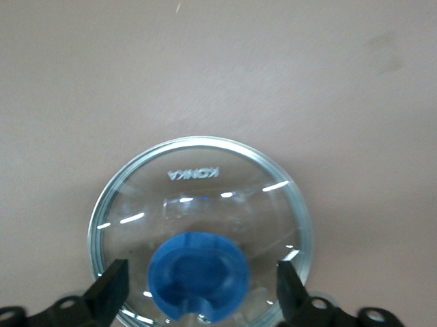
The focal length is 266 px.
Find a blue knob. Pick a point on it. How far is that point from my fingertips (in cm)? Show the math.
Where the fingertips would meet: at (204, 266), depth ≈ 16.4 cm
Blue knob: at (199, 275), depth ≈ 17.7 cm
Ahead = object depth - fingertip depth = 17.7 - 16.4 = 1.3 cm
Right of the fingertips ≈ -0.4 cm
Down from the fingertips ≈ 1.2 cm
Total distance = √(ahead² + right² + down²) = √(1.3² + (-0.4)² + 1.2²) = 1.8 cm
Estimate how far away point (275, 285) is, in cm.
21.5
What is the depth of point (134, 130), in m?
0.204
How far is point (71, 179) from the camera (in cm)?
20.7
